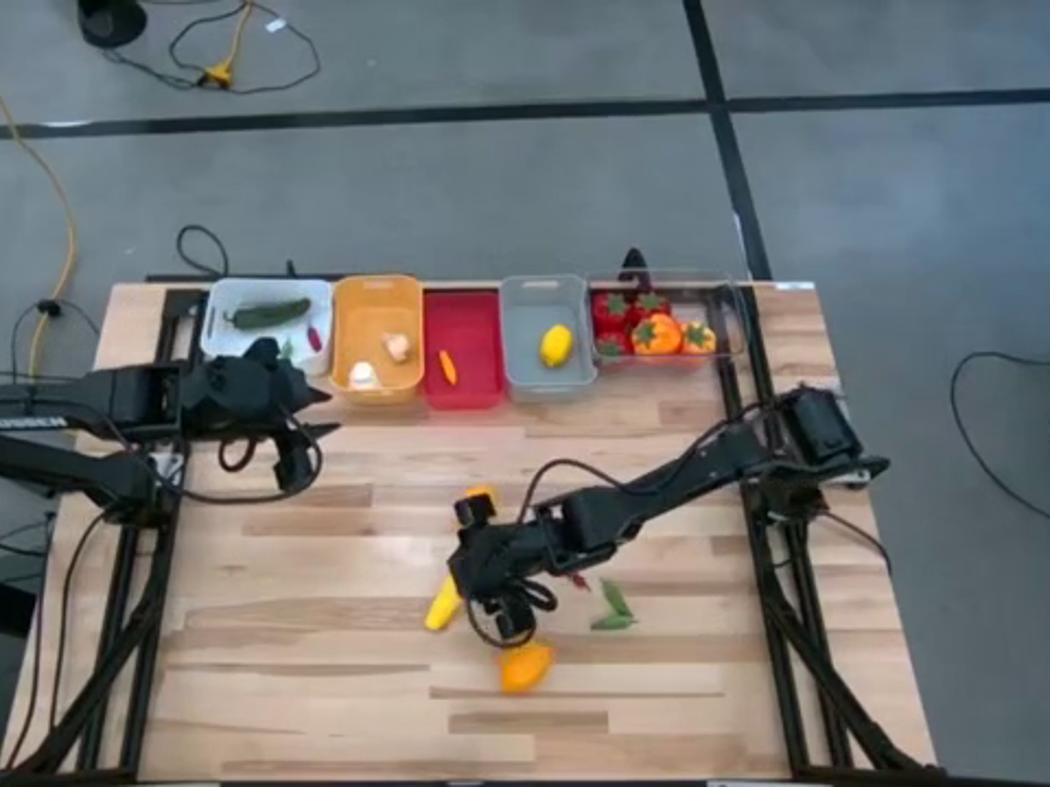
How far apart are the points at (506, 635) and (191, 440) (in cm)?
43.6
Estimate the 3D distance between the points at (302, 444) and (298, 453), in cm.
1.4
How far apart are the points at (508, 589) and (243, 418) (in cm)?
38.7
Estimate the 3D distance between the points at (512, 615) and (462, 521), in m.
0.130
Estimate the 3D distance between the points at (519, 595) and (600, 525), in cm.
20.0
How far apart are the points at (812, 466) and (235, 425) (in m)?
0.599
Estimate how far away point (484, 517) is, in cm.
89.1
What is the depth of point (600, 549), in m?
0.751
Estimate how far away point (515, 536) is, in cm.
74.0
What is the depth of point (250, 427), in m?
0.786
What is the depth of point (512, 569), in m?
0.751
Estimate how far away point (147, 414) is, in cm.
70.3
